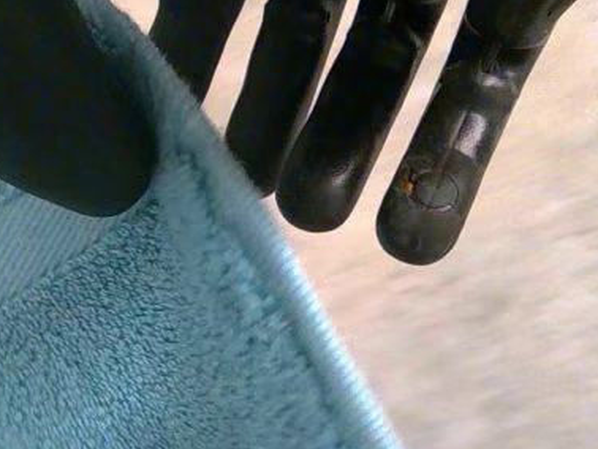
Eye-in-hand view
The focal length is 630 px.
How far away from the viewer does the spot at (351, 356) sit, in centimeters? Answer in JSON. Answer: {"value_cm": 71}
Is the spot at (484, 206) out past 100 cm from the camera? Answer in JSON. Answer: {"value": false}
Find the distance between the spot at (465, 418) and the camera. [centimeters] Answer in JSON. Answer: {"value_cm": 72}
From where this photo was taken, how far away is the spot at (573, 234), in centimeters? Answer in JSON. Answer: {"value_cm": 65}
